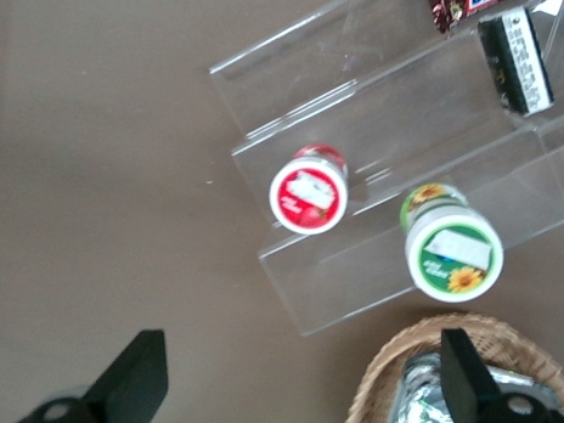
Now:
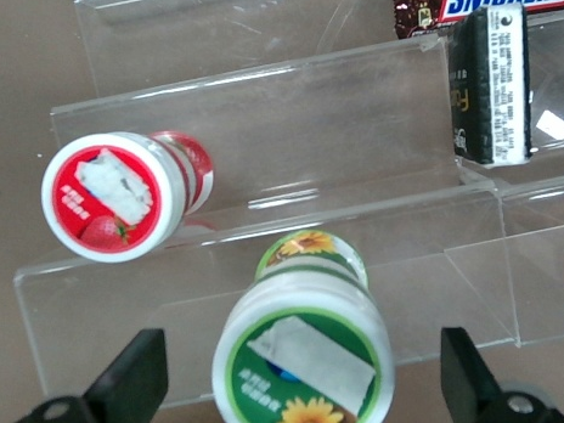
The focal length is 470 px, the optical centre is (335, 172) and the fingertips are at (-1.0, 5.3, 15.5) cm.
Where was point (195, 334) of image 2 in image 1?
[370, 264]
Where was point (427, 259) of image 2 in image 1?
[501, 181]
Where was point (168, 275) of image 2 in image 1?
[345, 233]
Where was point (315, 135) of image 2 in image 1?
[404, 121]
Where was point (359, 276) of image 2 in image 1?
[463, 203]
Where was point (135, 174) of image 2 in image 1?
[320, 180]
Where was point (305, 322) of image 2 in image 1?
[450, 231]
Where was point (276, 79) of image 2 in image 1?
[369, 91]
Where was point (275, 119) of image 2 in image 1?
[375, 117]
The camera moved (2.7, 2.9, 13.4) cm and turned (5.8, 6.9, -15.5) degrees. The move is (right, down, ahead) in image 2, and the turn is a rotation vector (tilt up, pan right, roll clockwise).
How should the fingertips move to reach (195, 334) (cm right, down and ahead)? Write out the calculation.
Match in image 1: (370, 264)
Lens distortion: small
Without the rotation = (370, 264) rotated by (-5.8, -6.9, 15.5) degrees = (281, 313)
Disparity in x = 281 - 195 = 86 px
Pixels from centre = 281 - 335 = -54 px
Depth = (focal length × move right - pixels from centre × move ahead) / disparity = (470 × 2.7 - (-54) × 13.4) / 86 = (1269 - (-723.6)) / 86 = 1992.6 / 86 = 23.2 cm
Right of the camera = (x - centre x) × depth / focal length = (195 - 335) × 23.2 / 470 = -6.9 cm
Down from the camera = (y - centre y) × depth / focal length = (334 - 172) × 23.2 / 470 = 8.0 cm
From the fingertips = (right, down, depth) - fingertips = (-6.9, 8.0, 23.2) - (-1.0, 5.3, 15.5) = (-5.9, 2.7, 7.7) cm
Between the fingers? no
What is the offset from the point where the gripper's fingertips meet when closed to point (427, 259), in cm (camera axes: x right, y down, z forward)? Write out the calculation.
Match in image 1: (501, 181)
Lens distortion: small
Without the rotation = (501, 181) rotated by (-5.8, -6.9, 15.5) degrees = (427, 263)
Disparity in y = 263 - 259 = 4 px, too small to triangulate
Depth ≈ 22.1 cm
Right of the camera = (x - centre x) × depth / focal length = (427 - 335) × 22.1 / 470 = 4.3 cm
Down from the camera = (y - centre y) × depth / focal length = (259 - 172) × 22.1 / 470 = 4.1 cm
From the fingertips = (right, down, depth) - fingertips = (4.3, 4.1, 22.1) - (-1.0, 5.3, 15.5) = (5.3, -1.2, 6.6) cm
Between the fingers? no
